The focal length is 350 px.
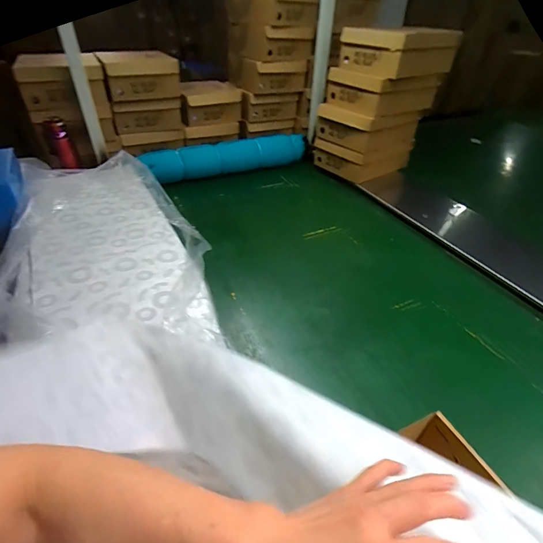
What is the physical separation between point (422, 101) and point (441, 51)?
166 mm

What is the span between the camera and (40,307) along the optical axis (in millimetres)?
619

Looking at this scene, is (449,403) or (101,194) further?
(101,194)

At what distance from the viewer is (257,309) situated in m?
0.824

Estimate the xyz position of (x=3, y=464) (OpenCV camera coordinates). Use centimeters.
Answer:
(-19.4, 13.9, 25.1)

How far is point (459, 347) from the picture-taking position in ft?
2.436

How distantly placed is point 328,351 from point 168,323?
33.1 centimetres

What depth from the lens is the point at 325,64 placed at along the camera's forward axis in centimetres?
144.7

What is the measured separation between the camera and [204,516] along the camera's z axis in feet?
0.823

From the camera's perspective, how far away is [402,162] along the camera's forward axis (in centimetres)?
138.6

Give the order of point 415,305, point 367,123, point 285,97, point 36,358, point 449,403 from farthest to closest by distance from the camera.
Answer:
1. point 285,97
2. point 367,123
3. point 415,305
4. point 449,403
5. point 36,358

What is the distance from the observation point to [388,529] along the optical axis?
0.749 ft

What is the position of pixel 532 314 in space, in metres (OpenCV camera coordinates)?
(0.625, 0.103, 0.831)

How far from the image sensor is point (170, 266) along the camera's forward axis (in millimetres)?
758

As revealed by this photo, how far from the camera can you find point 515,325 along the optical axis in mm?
850

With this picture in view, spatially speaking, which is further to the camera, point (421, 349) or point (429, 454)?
point (421, 349)

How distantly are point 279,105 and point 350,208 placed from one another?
0.558 metres

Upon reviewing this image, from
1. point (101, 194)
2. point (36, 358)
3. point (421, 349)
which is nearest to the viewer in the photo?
point (36, 358)

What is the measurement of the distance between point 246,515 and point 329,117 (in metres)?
1.334

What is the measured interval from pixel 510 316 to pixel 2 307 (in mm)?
1092

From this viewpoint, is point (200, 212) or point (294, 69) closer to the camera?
point (200, 212)

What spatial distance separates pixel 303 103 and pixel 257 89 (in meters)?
0.214

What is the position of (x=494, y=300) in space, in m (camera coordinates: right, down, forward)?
(0.573, 0.075, 0.892)
